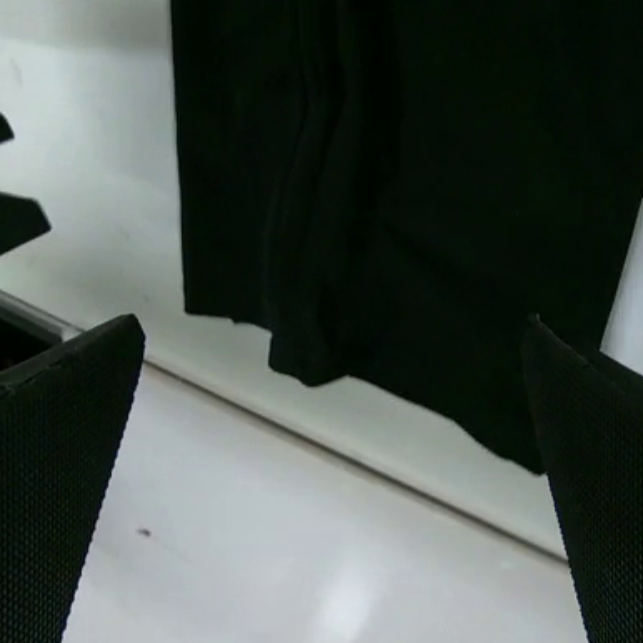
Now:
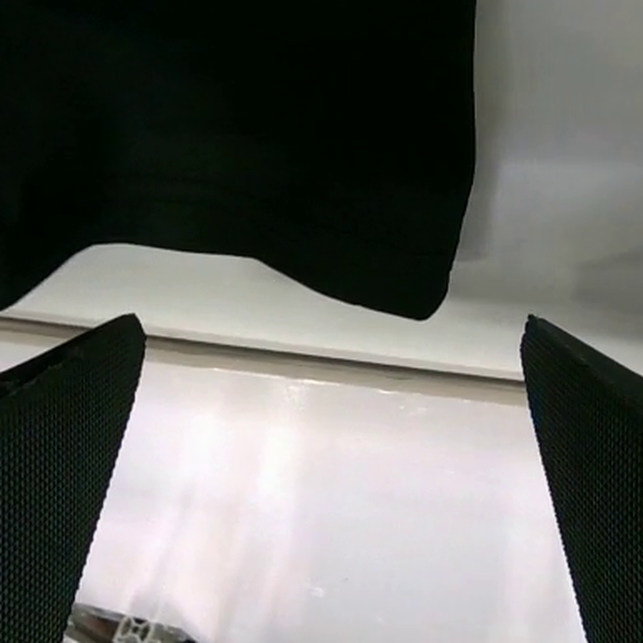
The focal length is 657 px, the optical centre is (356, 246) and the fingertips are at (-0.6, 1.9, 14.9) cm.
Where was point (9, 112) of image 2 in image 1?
[359, 291]
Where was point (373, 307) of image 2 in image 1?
[523, 464]
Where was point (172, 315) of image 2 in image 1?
[366, 444]
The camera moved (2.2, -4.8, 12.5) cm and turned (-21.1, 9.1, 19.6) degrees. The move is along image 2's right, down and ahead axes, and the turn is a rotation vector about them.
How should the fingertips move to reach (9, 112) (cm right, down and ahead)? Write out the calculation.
Match in image 1: (359, 291)
Lens distortion: small
Corrected for the turn = (359, 291) rotated by (21.1, -9.1, -19.6) degrees = (225, 61)
Disparity in x = 225 - 9 = 216 px
Pixels from centre = 225 - 356 = -131 px
Depth = (focal length · move right - pixels from centre · move ahead) / disparity = (657 · 2.2 - (-131) · 12.5) / 216 = (1445.4 - (-1637.5)) / 216 = 3082.9 / 216 = 14.3 cm
Right of the camera ≈ -7.7 cm
Down from the camera ≈ -3.0 cm
Offset = (right, down, depth) - fingertips = (-7.7, -3.0, 14.3) - (-0.6, 1.9, 14.9) = (-7.1, -4.9, -0.6) cm
Between the fingers? no
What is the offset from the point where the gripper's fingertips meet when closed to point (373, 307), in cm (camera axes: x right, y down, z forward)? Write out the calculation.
Match in image 1: (523, 464)
Lens distortion: small
Corrected for the turn = (523, 464) rotated by (21.1, -9.1, -19.6) degrees = (431, 170)
Disparity in y = 170 - 307 = -137 px
Pixels from centre = 170 - 246 = -76 px
Depth = (focal length · move down - pixels from centre · move ahead) / disparity = (657 · (-4.8) - (-76) · 12.5) / (-137) = (-3153.6 - (-950)) / (-137) = -2203.6 / (-137) = 16.1 cm
Right of the camera = (x - centre x) · depth / focal length = (373 - 356) · 16.1 / 657 = 0.4 cm
Down from the camera = (y - centre y) · depth / focal length = (307 - 246) · 16.1 / 657 = 1.5 cm
Offset = (right, down, depth) - fingertips = (0.4, 1.5, 16.1) - (-0.6, 1.9, 14.9) = (1.0, -0.4, 1.2) cm
Between the fingers? maybe
